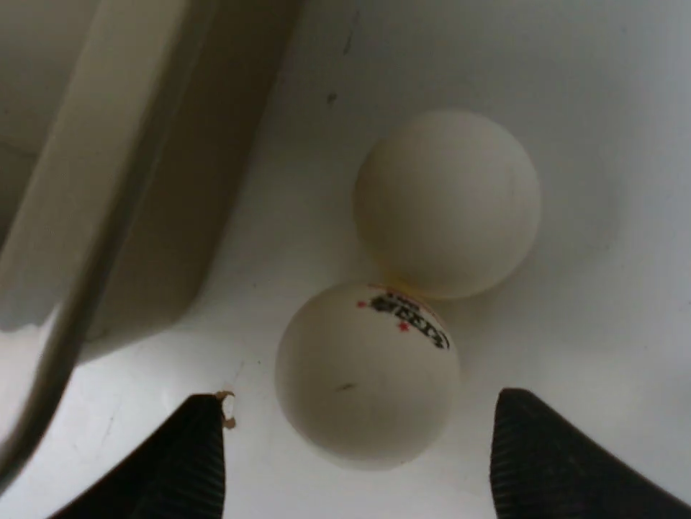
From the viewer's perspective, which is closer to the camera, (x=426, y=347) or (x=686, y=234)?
(x=426, y=347)

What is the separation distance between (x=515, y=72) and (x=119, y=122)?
4.58 inches

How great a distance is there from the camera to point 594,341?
15.3 centimetres

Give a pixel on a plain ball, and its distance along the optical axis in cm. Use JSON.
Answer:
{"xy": [447, 204], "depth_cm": 13.2}

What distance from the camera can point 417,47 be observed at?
0.575 feet

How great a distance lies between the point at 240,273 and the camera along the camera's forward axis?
0.178 metres

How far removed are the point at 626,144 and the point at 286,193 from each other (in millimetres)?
86

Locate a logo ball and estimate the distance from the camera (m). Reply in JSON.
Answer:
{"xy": [368, 374], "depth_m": 0.125}

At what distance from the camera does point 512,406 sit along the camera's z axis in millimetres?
107

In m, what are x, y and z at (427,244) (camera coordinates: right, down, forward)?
(0.017, -0.003, 0.134)

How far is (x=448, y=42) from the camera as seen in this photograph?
173 mm

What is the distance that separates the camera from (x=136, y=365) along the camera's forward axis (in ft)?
0.594

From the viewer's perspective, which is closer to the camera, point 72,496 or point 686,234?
point 686,234

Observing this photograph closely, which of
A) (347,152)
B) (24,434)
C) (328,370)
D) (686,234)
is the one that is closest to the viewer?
(24,434)

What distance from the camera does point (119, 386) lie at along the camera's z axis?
0.595 ft

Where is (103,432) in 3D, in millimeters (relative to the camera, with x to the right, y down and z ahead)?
(-67, 48, 180)

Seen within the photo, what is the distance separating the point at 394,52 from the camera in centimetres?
17.7

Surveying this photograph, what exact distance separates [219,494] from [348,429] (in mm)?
27

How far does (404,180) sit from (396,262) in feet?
0.056
